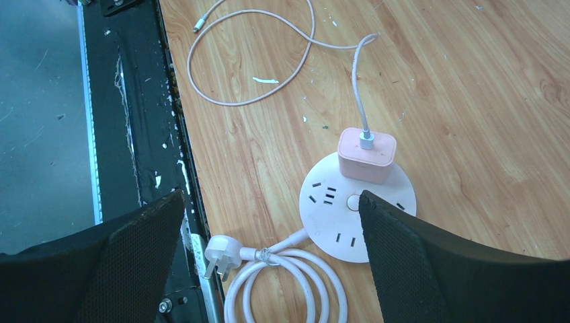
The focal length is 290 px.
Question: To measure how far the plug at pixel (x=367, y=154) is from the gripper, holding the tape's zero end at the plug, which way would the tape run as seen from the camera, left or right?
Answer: left

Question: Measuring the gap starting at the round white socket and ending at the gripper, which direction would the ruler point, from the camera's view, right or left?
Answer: left

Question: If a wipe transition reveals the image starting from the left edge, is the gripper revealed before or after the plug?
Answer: before

